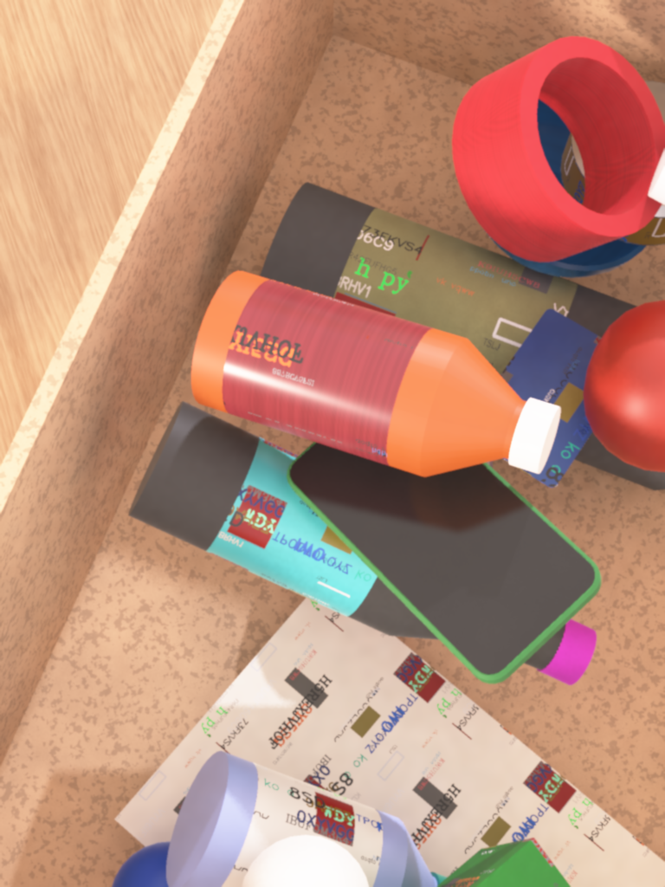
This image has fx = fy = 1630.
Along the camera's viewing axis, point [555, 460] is 80.0 cm out.
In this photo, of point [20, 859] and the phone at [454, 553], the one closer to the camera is the phone at [454, 553].
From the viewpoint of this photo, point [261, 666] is 84.9 cm away.
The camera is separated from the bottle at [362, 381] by 68.7 cm.
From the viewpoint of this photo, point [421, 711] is 84.4 cm away.
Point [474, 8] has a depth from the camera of 89.1 cm.
